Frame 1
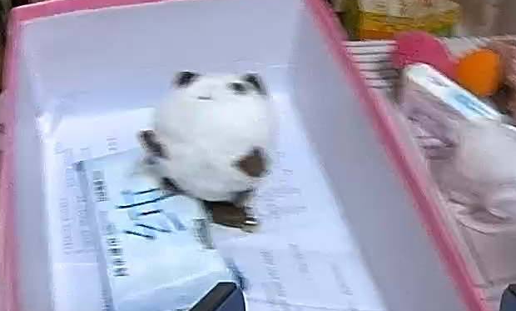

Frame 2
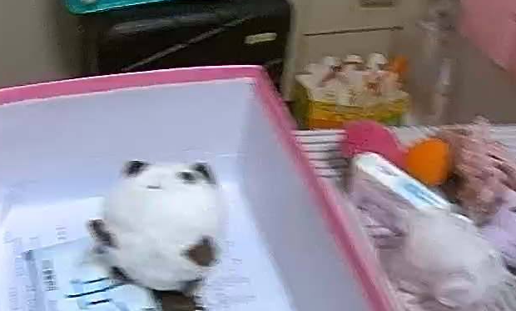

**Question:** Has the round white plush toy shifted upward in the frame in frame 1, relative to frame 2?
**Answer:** yes

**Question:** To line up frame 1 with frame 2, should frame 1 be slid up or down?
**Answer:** down

